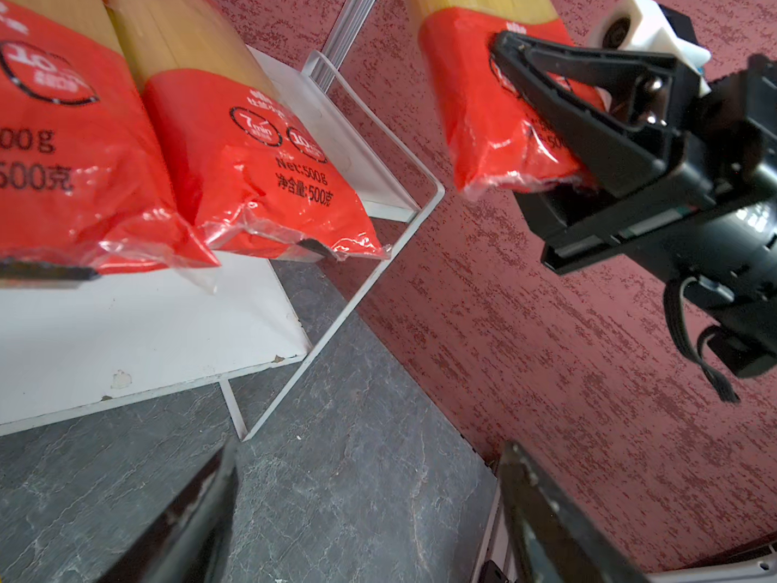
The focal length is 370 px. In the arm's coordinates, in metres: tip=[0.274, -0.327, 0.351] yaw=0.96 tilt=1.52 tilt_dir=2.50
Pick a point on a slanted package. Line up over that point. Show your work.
Slanted package: pixel (7, 172)
Going straight down, the gripper lands: below the picture
Gap right in the picture: about -0.099 m
Gap up in the picture: about 0.016 m
Picture right, in the arm's axes = (cos(yaw), sin(yaw)) = (cos(0.96), sin(0.96)) = (0.574, 0.819)
Picture up, in the arm's axes = (-sin(yaw), cos(yaw)) = (-0.819, 0.574)
Move = gap right * picture right + gap up * picture up = -0.099 * (0.574, 0.819) + 0.016 * (-0.819, 0.574) = (-0.070, -0.072) m
Target = tip + move = (0.274, -0.327) + (-0.070, -0.072) = (0.204, -0.399) m
Distance to move = sqrt((-0.070)^2 + (-0.072)^2) = 0.100 m
Lined up already (within 0.02 m)? 0.100 >= 0.02, so no
